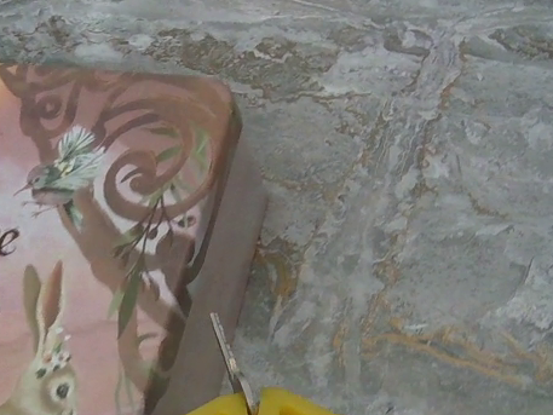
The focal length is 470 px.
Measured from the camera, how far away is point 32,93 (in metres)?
0.192

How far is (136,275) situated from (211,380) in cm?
6.3

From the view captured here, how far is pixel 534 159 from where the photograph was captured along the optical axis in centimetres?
23.6

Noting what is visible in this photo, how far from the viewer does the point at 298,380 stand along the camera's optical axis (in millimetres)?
211

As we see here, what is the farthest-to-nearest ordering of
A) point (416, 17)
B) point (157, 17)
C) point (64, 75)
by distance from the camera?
point (157, 17) → point (416, 17) → point (64, 75)

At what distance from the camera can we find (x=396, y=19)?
0.284 m

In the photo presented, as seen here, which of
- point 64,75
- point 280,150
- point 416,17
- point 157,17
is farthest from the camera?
point 157,17

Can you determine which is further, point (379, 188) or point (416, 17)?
point (416, 17)

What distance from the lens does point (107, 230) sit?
16.0cm

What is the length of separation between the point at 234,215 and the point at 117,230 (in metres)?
0.049

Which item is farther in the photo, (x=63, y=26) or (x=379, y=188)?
(x=63, y=26)

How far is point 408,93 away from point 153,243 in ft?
0.560

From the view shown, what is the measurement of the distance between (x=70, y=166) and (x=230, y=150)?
0.060 metres

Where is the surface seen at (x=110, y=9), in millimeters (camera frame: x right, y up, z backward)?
(-115, 138, -330)

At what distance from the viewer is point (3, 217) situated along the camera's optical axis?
0.170m

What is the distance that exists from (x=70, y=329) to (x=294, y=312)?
10.8 centimetres

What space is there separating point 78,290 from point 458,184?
18.0 cm

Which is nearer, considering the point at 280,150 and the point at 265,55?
the point at 280,150

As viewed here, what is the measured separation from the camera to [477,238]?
0.225 meters

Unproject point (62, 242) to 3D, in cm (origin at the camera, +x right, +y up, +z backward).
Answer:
(-7.5, -1.2, -16.1)

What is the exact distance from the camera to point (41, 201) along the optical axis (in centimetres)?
17.0

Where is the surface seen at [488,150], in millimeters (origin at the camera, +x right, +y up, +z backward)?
(104, 28, -242)

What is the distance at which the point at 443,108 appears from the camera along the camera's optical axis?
0.838 ft
